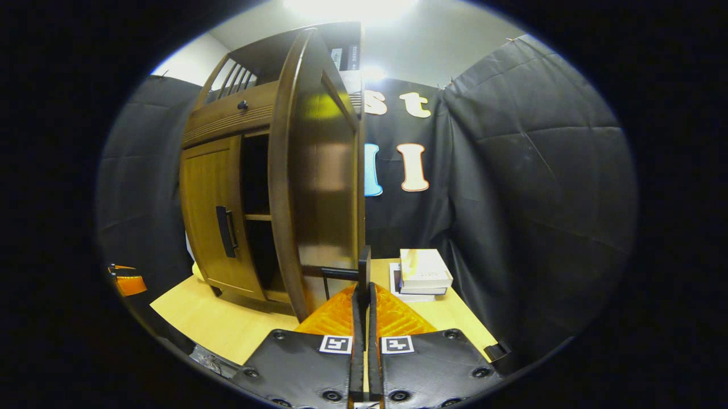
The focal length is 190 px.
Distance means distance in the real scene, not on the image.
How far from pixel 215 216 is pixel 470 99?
1.292m

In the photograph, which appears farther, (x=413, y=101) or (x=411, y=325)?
(x=413, y=101)

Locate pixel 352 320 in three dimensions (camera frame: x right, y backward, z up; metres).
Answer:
(-0.007, -0.087, -0.073)

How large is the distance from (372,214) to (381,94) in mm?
907

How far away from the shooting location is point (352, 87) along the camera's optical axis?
1.009 ft

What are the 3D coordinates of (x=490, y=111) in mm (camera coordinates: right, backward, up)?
(625, -619, 554)

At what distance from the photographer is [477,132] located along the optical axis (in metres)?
0.743

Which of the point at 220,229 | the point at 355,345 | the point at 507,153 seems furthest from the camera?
the point at 507,153

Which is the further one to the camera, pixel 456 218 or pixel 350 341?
pixel 456 218

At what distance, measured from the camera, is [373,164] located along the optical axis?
100.5 centimetres

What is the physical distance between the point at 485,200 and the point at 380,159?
0.624 meters

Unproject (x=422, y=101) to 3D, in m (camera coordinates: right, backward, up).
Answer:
(0.397, -1.008, 0.842)

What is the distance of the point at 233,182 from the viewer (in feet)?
1.130

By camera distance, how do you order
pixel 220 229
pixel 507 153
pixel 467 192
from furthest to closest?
pixel 467 192 → pixel 507 153 → pixel 220 229

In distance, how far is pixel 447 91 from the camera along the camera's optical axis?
36.50 inches

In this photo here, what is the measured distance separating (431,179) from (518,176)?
0.541 m

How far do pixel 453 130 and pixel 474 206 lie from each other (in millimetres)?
548

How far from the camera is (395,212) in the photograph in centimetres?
105.2

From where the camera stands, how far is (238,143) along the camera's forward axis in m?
0.324

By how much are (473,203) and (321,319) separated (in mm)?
952

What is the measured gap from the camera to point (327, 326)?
0.261 feet

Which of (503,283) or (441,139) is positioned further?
(441,139)

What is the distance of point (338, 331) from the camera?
0.075 meters
